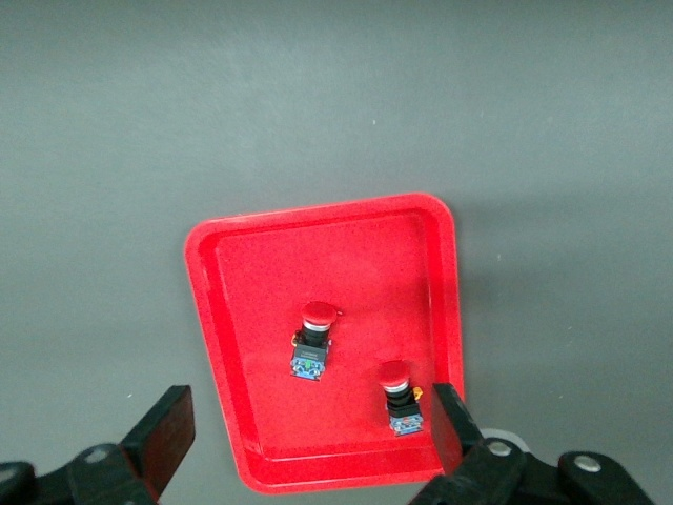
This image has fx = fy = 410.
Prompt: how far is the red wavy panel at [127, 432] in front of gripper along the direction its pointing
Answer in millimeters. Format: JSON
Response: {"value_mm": null}

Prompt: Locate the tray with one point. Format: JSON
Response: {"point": [221, 315]}

